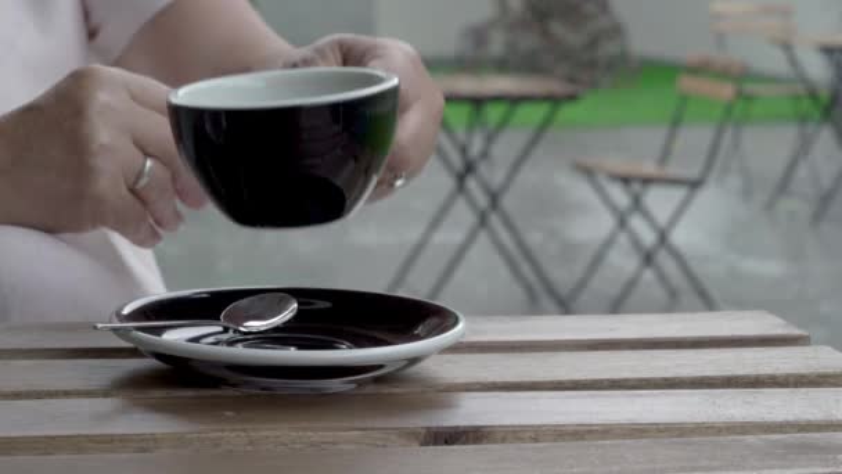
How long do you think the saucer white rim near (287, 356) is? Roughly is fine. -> 0.14 metres
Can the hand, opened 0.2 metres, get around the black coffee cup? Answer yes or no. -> yes
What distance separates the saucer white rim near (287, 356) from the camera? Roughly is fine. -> 0.88 metres
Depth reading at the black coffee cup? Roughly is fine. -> 0.88 metres
